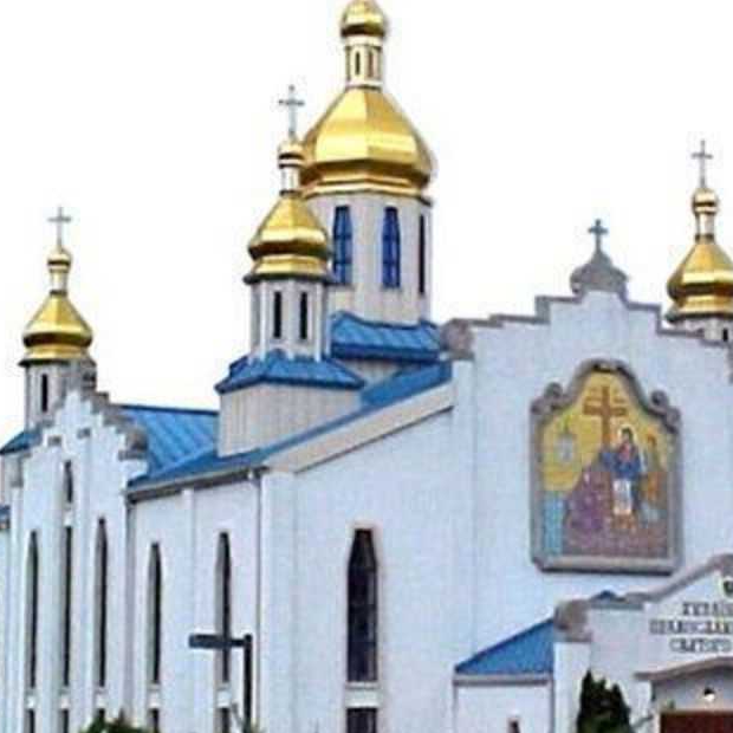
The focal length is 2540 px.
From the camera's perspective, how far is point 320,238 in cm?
3737

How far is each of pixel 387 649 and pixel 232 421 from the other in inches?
186

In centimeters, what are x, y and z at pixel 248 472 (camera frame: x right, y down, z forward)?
(-160, 144, 3453)

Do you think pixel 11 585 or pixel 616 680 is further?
pixel 11 585

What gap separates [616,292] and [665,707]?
623 centimetres

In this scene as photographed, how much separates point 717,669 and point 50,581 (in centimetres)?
1219

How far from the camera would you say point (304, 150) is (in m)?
42.5

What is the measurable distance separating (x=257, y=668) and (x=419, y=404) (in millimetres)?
4263

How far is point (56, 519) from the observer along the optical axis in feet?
136

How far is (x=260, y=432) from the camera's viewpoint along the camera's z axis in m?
36.7

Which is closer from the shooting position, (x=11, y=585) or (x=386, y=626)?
(x=386, y=626)

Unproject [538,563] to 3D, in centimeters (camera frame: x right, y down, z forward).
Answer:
(242, 277, 3574)

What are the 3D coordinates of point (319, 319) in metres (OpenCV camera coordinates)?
(-0.69, -0.69, 37.48)

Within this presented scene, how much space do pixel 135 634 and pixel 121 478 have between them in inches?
99.3

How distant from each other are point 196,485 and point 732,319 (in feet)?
39.0

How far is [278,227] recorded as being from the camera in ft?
122

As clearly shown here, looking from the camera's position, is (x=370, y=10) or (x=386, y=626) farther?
(x=370, y=10)

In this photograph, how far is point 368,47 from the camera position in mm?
43598

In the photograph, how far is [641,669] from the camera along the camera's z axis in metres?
33.4

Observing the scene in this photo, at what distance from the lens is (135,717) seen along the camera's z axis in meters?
38.0

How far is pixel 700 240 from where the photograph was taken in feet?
148
